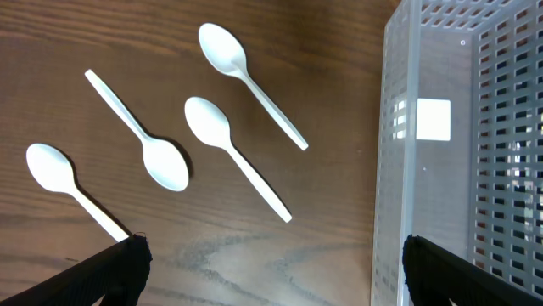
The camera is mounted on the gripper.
Moving the white basket at (461, 164) toward the white spoon at (49, 166): is that a move to the left or to the right in this view? Return JSON.
=> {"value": "left"}
Hey, if I nudge the gripper 9 cm forward, are the fingertips going to end up short of the white basket at (461, 164)? Return JSON.
=> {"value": true}
